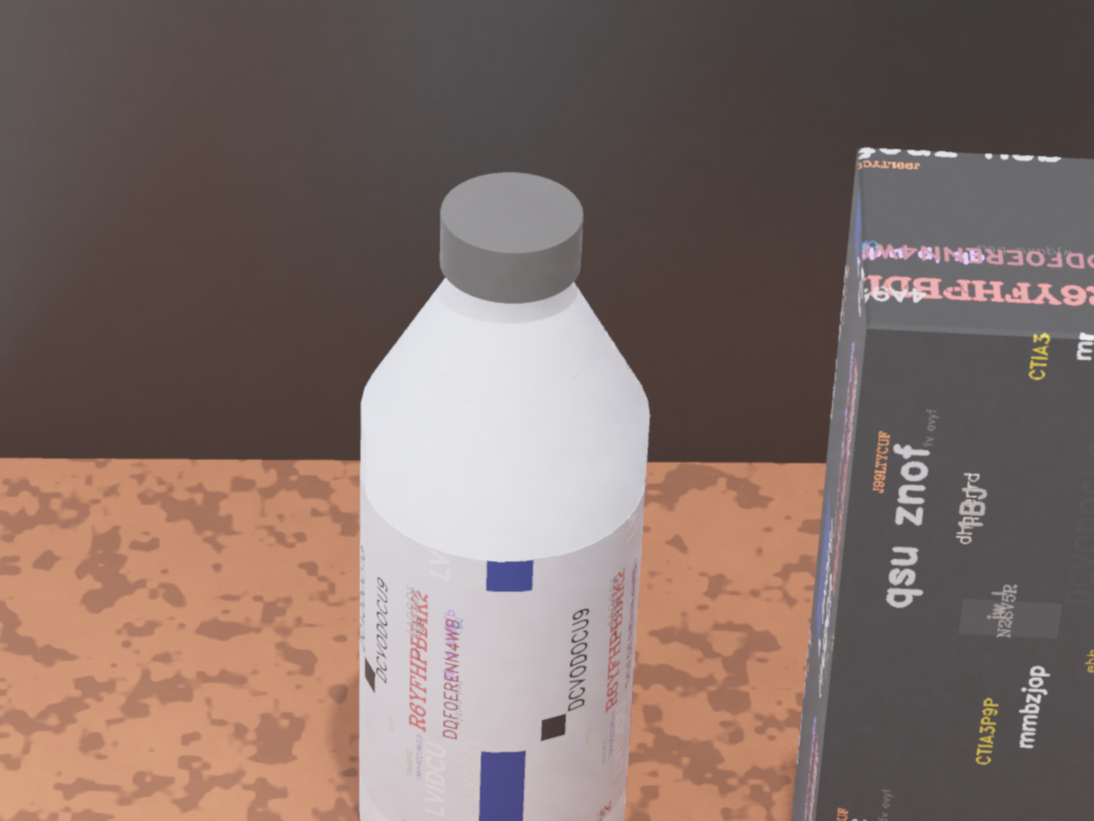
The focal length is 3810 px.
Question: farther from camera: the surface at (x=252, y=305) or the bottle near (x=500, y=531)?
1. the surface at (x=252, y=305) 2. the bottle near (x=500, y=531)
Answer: 1.

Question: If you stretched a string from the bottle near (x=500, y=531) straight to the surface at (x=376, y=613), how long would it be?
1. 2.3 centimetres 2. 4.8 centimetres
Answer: 2.

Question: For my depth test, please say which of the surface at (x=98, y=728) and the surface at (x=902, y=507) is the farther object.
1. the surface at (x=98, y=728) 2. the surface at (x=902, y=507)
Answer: 1.

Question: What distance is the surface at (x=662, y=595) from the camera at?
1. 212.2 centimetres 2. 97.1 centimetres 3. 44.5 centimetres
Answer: 2.

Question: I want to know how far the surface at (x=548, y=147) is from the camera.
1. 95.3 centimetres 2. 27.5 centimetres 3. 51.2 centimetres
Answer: 1.

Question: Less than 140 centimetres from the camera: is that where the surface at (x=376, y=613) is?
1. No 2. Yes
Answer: 2.

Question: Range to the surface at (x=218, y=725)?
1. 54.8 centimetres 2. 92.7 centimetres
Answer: 2.

